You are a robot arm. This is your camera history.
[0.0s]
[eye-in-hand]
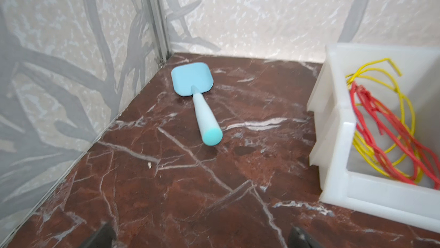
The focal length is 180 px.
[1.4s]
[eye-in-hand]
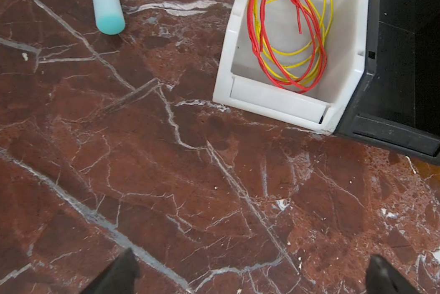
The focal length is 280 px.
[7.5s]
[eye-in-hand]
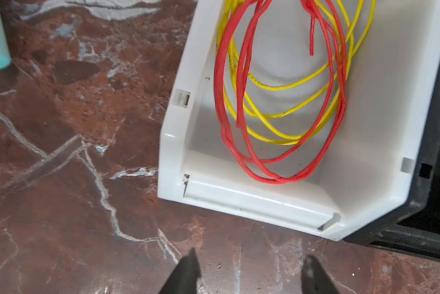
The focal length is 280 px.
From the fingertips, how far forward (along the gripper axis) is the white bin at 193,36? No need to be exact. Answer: 6 cm or so.
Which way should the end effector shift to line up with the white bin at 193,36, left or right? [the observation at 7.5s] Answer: Pretty sure it's left.
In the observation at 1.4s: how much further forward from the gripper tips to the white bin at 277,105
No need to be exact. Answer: It's 18 cm.
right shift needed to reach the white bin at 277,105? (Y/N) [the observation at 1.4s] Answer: Y
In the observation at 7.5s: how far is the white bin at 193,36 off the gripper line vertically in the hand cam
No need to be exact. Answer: 6 cm up in the tool frame.
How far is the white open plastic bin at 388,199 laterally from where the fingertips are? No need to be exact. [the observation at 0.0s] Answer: Should be 15 cm right.
